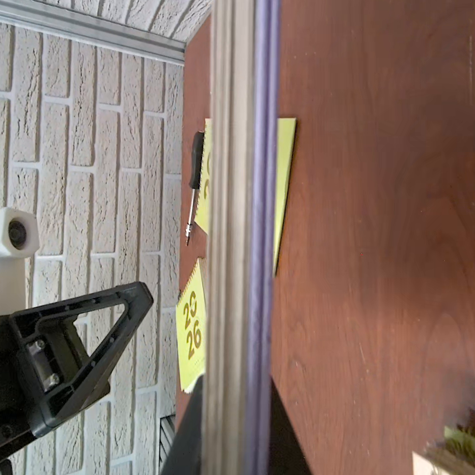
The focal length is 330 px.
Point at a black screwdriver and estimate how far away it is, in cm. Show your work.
Pixel: (198, 135)
Edge pixels: (188, 244), (198, 131)
Apparent size = sqrt((198 - 188)**2 + (244 - 131)**2) = 113 px
Physical size ~ 18.0 cm
Depth = focal length * physical size / apparent size = 330 * 18.0 / 113 = 52.6 cm
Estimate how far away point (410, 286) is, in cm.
20.4
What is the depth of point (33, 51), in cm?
60.6
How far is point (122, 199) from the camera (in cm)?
66.8
